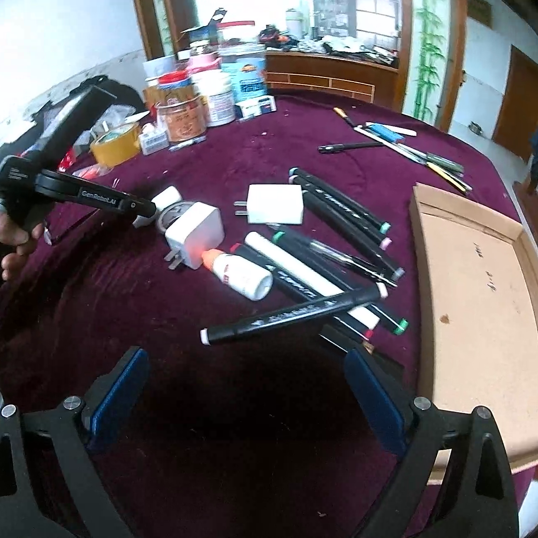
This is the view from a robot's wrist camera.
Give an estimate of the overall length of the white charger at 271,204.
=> Around 0.075 metres.
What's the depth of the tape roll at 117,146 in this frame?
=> Around 0.391 metres.
